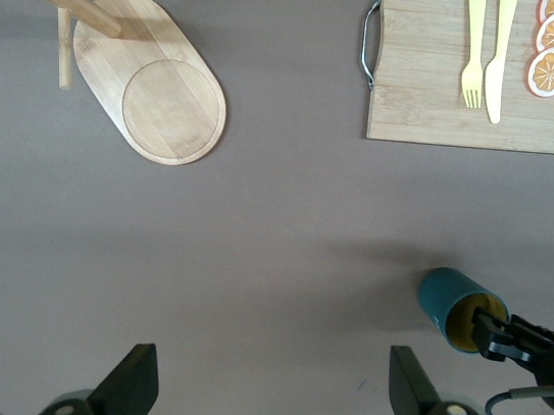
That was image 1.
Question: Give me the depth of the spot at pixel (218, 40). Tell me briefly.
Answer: Maybe 49.8 cm.

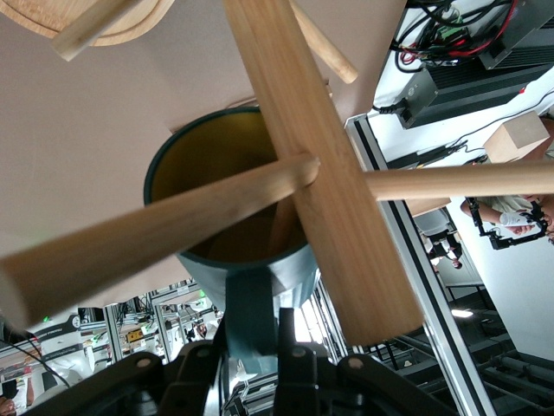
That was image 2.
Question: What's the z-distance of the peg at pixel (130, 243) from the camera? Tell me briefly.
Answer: 6.4 cm, roughly.

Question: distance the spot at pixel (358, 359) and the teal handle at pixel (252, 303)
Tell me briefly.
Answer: Just about 4.0 cm.

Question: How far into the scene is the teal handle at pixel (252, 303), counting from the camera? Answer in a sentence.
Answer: It's 11.7 cm away.

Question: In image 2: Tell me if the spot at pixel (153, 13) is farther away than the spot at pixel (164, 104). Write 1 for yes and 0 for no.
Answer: 0

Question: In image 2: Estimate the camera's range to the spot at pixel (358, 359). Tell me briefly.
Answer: Roughly 11.0 cm from the viewpoint.

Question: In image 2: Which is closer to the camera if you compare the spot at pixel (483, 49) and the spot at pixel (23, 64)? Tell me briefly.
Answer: Should be the spot at pixel (23, 64).

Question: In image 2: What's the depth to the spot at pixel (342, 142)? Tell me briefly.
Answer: 10.5 cm or so.

